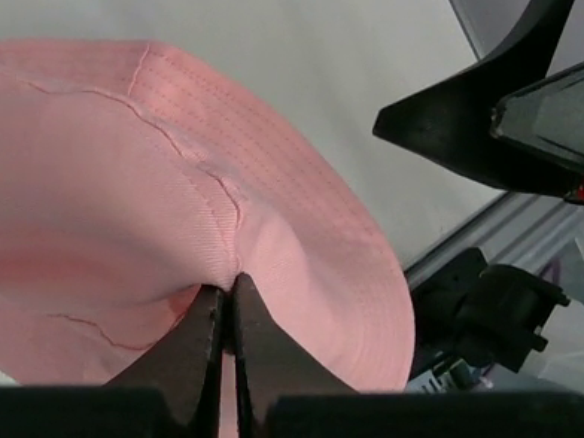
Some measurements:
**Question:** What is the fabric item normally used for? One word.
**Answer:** Wearing

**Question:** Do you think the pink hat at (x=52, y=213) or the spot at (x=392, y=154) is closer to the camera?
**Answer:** pink hat at (x=52, y=213)

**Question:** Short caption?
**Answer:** Gripper holding a pink hat

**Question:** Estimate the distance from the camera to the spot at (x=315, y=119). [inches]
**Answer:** 24.1

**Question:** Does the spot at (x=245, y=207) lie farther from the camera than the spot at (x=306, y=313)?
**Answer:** no

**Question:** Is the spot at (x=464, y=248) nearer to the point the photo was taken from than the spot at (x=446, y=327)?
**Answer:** no

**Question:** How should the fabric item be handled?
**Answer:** Gently, without pulling its stitching

